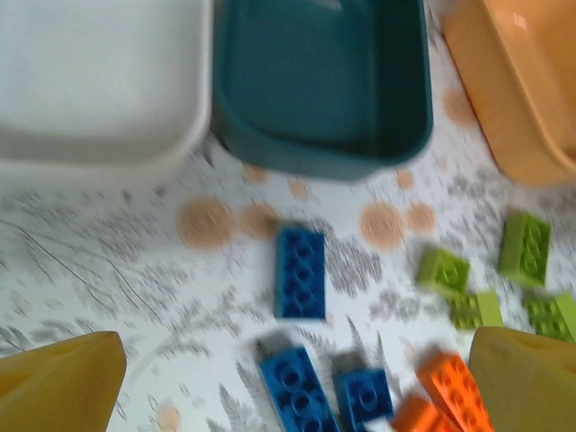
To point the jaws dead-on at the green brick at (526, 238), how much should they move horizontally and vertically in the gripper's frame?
Go 0.214 m right and 0.086 m down.
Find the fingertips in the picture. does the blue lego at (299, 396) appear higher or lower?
The blue lego at (299, 396) is lower in the picture.
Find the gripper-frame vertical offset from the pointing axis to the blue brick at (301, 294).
You'd move 0.085 m down.
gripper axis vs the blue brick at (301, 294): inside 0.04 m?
no
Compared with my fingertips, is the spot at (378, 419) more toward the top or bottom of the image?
The spot at (378, 419) is closer to the bottom edge than the fingertips.
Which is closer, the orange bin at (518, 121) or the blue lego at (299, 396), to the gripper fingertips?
Go with the blue lego.
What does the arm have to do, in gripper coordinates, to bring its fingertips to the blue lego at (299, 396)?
The gripper should go 0.003 m right, 0.131 m down and 0.083 m forward.
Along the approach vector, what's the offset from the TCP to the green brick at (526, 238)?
Something like 0.209 m.
